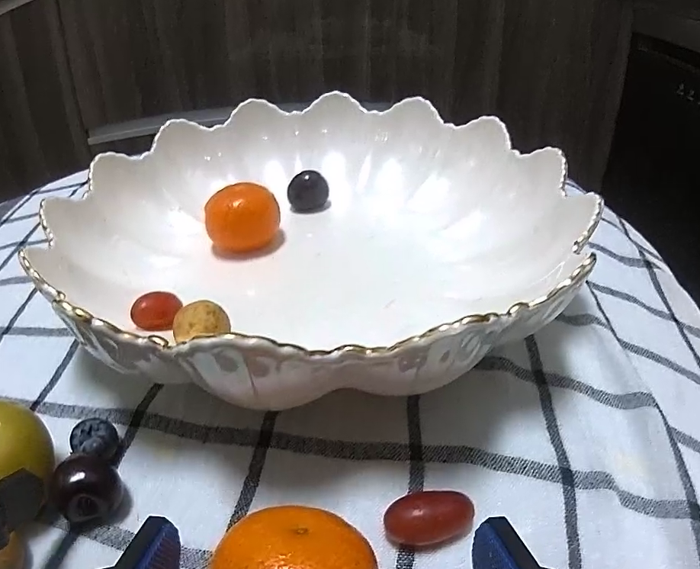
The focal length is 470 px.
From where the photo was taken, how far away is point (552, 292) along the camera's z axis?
0.148 meters

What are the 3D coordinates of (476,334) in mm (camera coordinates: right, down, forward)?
(34, 13, 125)

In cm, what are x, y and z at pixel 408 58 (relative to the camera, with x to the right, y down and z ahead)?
(9.9, -38.9, 73.1)

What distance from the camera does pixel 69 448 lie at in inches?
6.54

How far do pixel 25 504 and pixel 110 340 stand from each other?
0.062 metres

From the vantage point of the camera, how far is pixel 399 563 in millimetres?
130

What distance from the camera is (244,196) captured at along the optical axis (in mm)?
258

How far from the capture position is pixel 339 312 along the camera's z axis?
0.225 metres

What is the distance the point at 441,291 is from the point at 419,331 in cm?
3.6

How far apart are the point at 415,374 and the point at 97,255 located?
187 millimetres

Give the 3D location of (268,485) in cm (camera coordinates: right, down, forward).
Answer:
(-3.0, 7.1, 15.6)

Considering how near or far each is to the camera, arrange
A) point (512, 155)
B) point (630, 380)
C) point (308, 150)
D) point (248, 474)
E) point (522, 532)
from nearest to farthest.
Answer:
point (522, 532) → point (248, 474) → point (630, 380) → point (512, 155) → point (308, 150)

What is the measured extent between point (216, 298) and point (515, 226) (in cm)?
16.5

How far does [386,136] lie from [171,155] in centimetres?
15.0

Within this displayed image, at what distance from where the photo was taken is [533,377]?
0.645 ft

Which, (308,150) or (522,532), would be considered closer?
(522,532)

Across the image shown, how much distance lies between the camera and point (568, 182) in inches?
14.97

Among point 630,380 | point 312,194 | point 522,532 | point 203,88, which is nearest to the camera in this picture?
point 522,532

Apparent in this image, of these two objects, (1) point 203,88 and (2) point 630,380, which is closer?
(2) point 630,380

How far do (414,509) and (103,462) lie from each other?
0.360ft

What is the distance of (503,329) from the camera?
13.7cm

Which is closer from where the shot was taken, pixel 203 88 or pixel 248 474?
pixel 248 474

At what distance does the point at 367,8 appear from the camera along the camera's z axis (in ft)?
2.234
